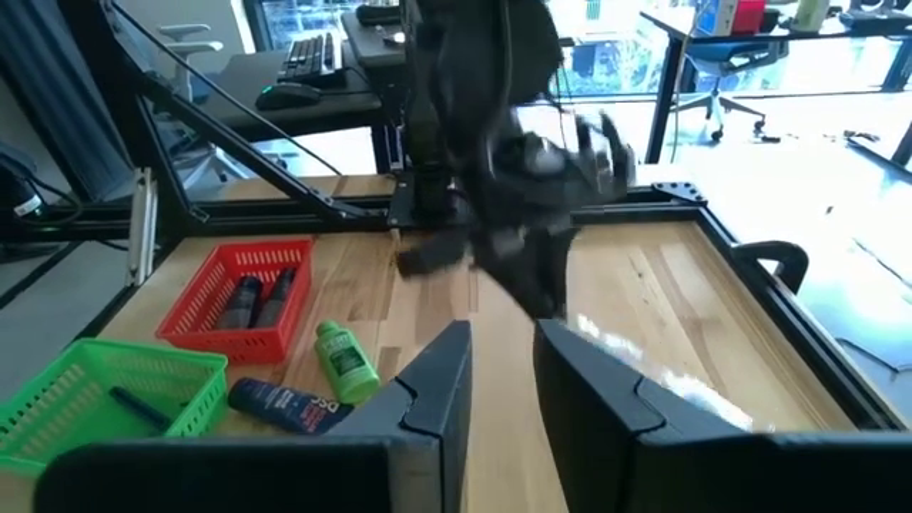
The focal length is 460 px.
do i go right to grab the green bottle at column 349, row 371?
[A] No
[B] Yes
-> [A]
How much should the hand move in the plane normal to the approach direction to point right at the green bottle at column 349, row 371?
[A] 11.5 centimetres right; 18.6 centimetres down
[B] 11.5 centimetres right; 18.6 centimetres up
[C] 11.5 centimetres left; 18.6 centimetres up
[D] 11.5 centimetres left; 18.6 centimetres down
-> [D]
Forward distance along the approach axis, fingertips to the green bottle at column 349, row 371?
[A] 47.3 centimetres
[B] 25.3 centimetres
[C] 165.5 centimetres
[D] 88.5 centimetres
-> [B]
